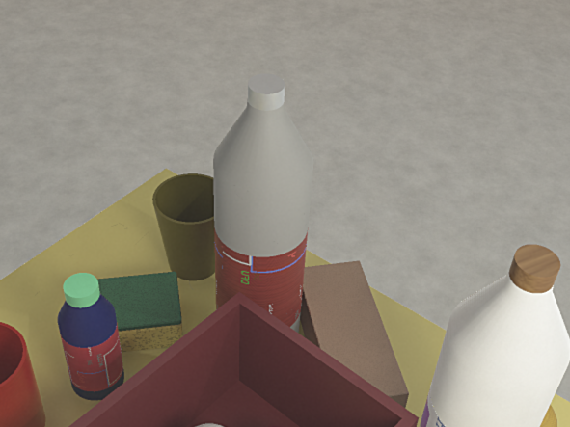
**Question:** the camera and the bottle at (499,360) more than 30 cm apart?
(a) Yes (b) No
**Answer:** a

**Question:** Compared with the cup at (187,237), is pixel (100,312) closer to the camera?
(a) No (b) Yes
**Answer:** b

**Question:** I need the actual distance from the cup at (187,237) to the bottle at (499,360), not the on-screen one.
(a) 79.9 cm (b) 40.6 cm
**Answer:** b

